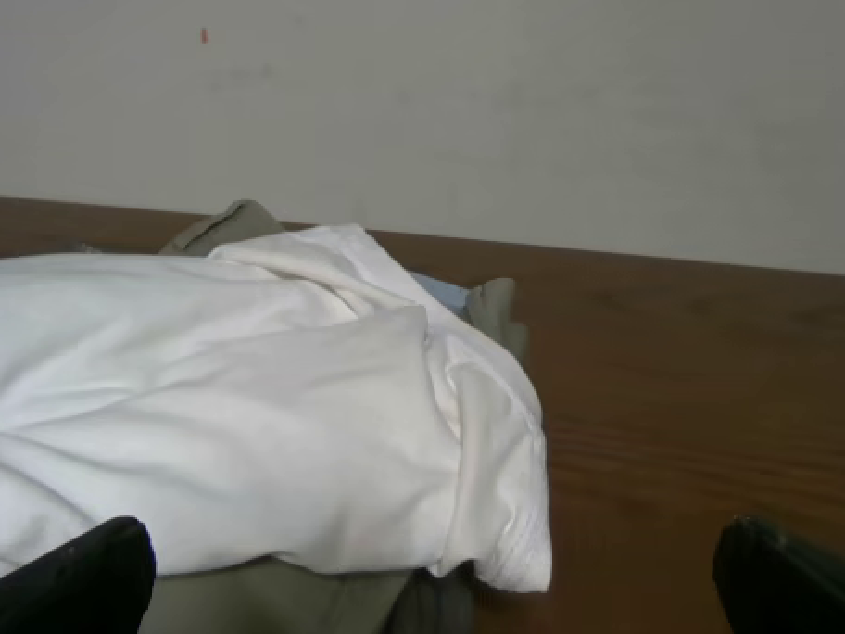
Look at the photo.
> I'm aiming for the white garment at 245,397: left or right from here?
left
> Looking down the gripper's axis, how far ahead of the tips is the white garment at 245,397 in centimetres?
11.1
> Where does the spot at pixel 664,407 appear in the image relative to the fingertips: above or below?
above
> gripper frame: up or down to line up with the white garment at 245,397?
down
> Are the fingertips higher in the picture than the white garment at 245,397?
no
